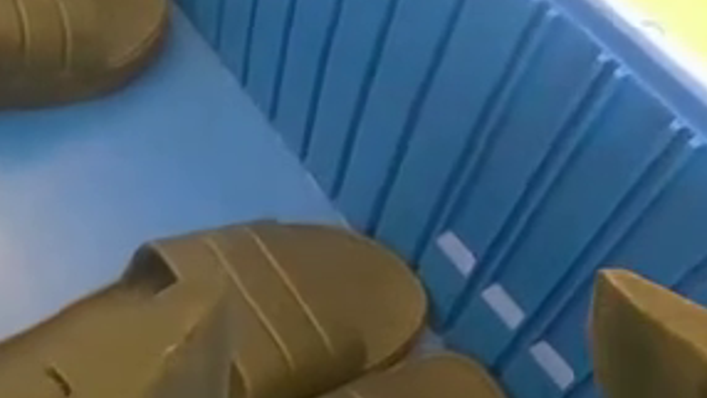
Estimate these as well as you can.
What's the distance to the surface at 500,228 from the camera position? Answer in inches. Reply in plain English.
Seen from the camera, the surface at 500,228 lies at a depth of 12.8 inches.
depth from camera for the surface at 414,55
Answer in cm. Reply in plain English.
The surface at 414,55 lies at roughly 32.6 centimetres from the camera.
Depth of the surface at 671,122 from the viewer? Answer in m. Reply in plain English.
From the lens, the surface at 671,122 is about 0.245 metres away.
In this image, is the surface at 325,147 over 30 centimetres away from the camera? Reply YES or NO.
YES.
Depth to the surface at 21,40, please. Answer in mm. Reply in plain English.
The camera is separated from the surface at 21,40 by 390 millimetres.
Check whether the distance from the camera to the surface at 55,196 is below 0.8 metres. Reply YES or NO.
YES.
